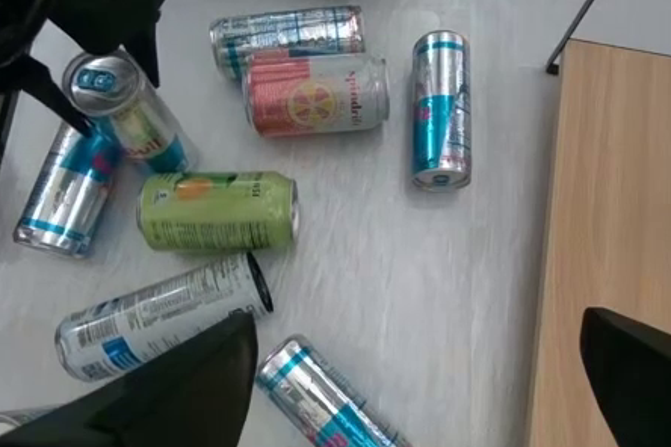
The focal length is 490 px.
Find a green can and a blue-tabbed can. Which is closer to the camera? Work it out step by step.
Green can: pixel (207, 212), depth ≈ 38.2 cm
Blue-tabbed can: pixel (442, 52), depth ≈ 43.4 cm
Depths: 38.2 < 43.4
Answer: green can
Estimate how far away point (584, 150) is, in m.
0.421
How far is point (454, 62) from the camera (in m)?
0.434
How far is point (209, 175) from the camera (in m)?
0.396
